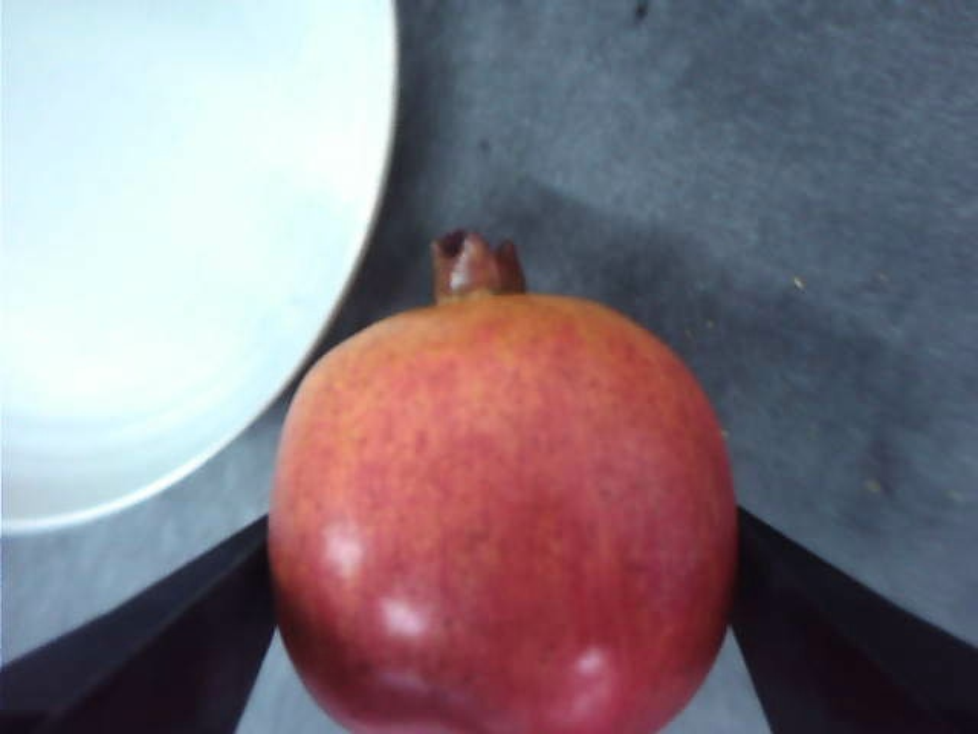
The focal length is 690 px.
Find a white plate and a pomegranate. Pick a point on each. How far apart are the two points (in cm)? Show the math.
White plate: pixel (199, 146), depth ≈ 16.8 cm
Pomegranate: pixel (505, 526), depth ≈ 8.5 cm
Gap in the image plane ≈ 10.3 cm
Depth gap = 16.8 - 8.5 = 8.3 cm
Total distance = √(gap in the image plane² + depth gap²) = √(10.3² + 8.3²) = 13.2 cm
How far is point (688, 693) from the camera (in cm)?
9.6
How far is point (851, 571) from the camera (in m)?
0.148
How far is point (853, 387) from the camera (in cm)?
14.6
